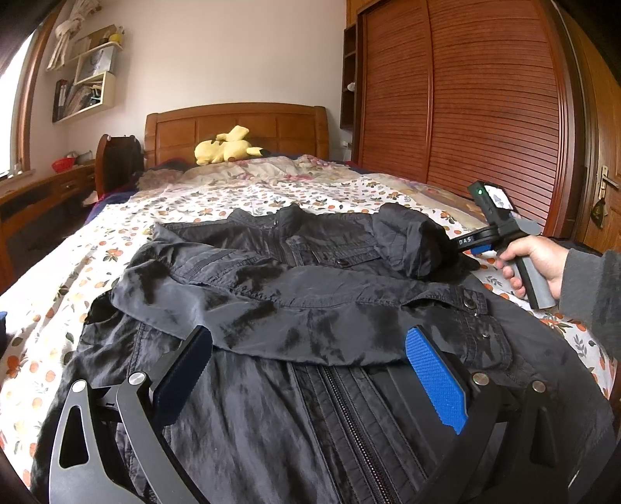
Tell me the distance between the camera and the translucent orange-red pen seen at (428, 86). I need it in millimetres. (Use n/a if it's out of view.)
n/a
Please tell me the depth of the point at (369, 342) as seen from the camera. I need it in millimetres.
Maybe 190 millimetres.
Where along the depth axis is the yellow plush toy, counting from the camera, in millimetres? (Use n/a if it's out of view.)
Estimated at 1435 millimetres.
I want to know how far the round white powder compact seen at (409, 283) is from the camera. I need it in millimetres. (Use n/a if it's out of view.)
n/a
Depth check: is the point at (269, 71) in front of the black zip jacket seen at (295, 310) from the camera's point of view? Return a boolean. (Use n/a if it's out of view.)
false
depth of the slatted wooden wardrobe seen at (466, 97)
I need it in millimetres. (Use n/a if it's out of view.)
681 millimetres, roughly.
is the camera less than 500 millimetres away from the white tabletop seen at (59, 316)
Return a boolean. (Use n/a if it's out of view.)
n/a
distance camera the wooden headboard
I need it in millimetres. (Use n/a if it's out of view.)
About 1618 millimetres.
